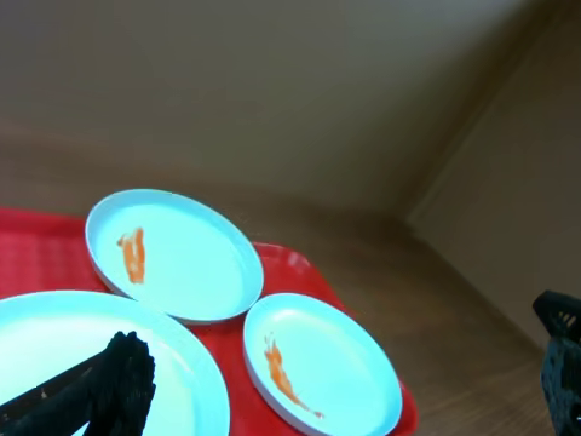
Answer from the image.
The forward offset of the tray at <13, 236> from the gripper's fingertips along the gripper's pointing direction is 22.1 centimeters.
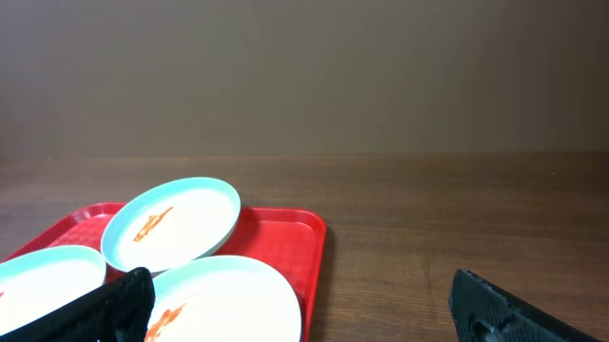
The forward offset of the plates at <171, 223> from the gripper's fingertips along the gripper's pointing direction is 29.2 centimeters.
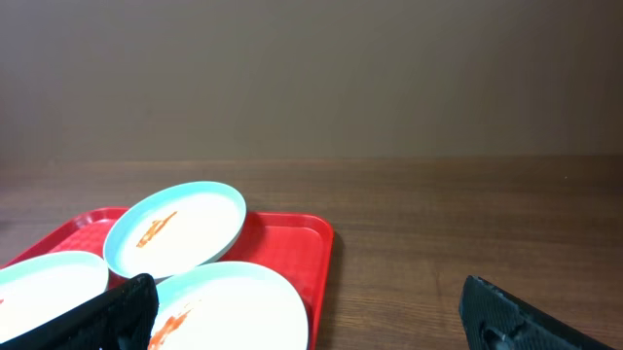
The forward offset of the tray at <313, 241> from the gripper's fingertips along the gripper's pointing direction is 26.1 centimeters.
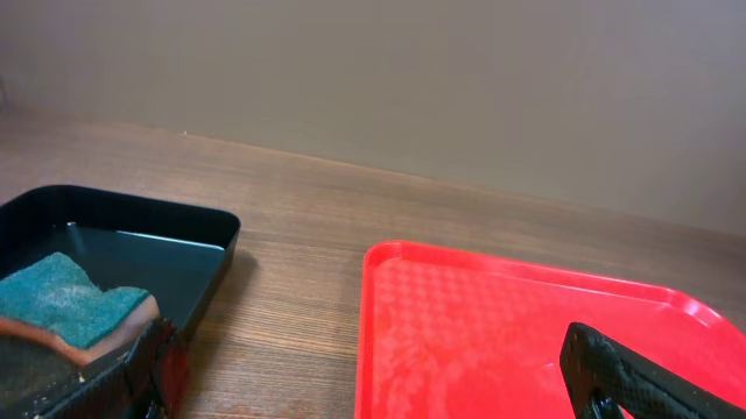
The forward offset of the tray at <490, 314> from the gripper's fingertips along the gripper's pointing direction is 21.5 centimeters.
